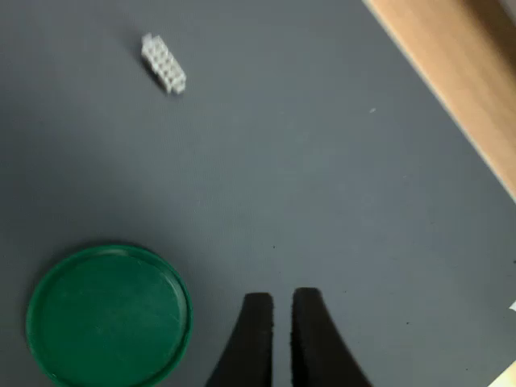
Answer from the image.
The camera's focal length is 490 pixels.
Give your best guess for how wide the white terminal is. 14 mm
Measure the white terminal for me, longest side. 35 mm
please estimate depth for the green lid 269 mm
